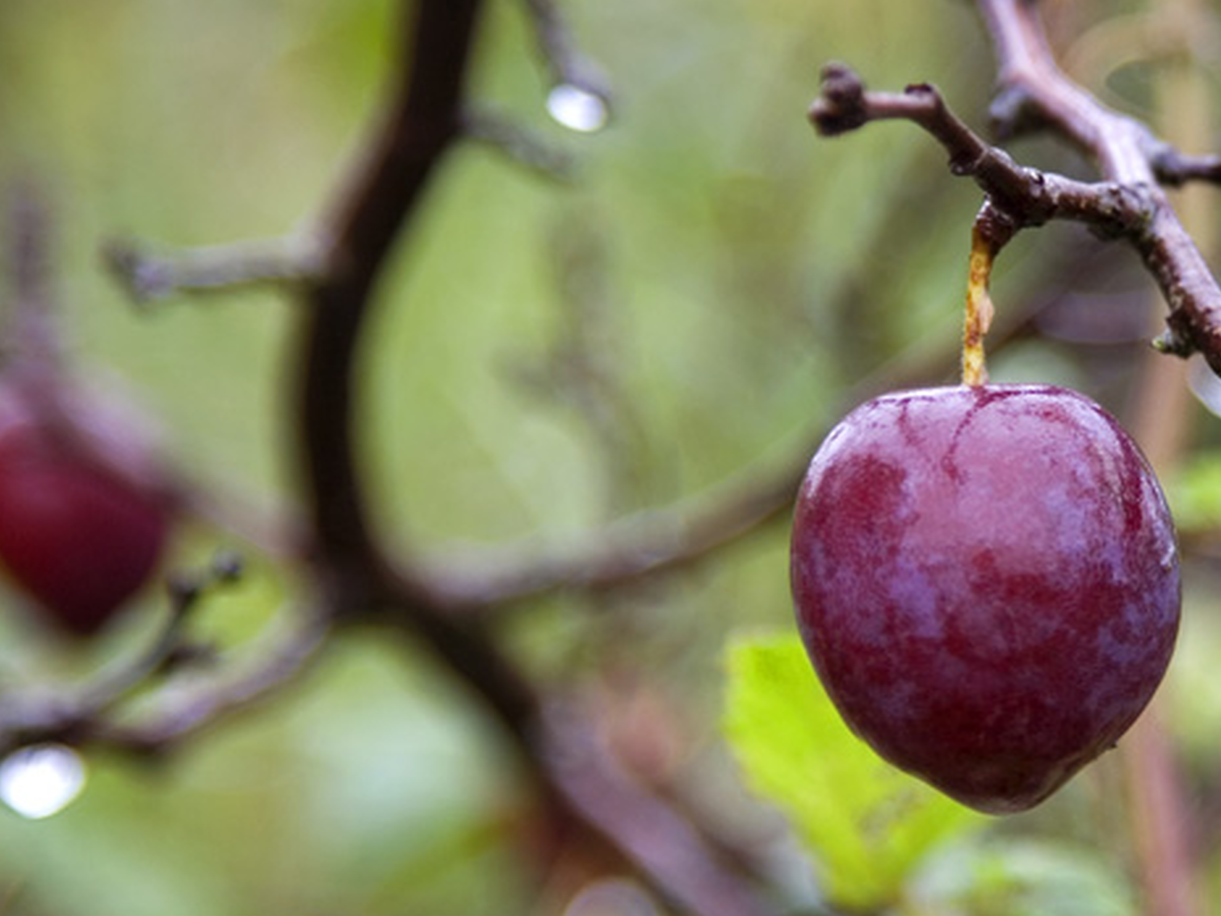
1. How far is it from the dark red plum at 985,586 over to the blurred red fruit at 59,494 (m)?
0.184
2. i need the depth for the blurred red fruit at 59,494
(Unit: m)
0.343
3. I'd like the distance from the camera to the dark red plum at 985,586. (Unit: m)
0.184
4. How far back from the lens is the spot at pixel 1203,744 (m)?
0.355
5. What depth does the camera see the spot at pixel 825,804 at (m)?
0.241
